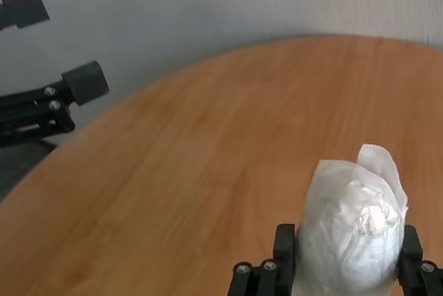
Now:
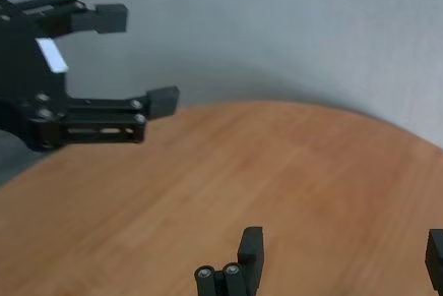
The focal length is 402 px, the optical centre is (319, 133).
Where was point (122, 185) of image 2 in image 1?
[98, 175]
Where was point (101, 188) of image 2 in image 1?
[79, 184]
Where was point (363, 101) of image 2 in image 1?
[298, 24]
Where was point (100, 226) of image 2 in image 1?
[87, 214]
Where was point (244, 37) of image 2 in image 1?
[174, 11]
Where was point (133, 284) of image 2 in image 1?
[129, 246]
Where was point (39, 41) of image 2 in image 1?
out of view
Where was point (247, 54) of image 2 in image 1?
[184, 27]
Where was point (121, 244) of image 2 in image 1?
[110, 220]
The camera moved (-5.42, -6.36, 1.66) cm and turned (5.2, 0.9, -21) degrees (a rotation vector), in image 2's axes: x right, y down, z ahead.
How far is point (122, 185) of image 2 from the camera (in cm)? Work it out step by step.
Same point in image 1: (98, 175)
Lens distortion: small
Without the rotation = (98, 175) rotated by (-5.2, -0.9, 21) degrees = (82, 127)
Disparity in y = 127 - 185 = -58 px
Pixels from centre = 127 - 133 = -6 px
Depth = (focal length * move down - pixels from centre * move ahead) / disparity = (402 * (-6.36) - (-6) * 1.66) / (-58) = (-2556.72 - (-9.96)) / (-58) = -2546.76 / (-58) = 43.9 cm
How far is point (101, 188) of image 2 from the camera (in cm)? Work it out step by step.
Same point in image 1: (79, 184)
Lens distortion: small
Without the rotation = (79, 184) rotated by (-5.2, -0.9, 21) degrees = (60, 129)
Disparity in y = 129 - 188 = -59 px
Pixels from centre = 129 - 133 = -4 px
Depth = (focal length * move down - pixels from centre * move ahead) / disparity = (402 * (-6.36) - (-4) * 1.66) / (-59) = (-2556.72 - (-6.64)) / (-59) = -2550.08 / (-59) = 43.2 cm
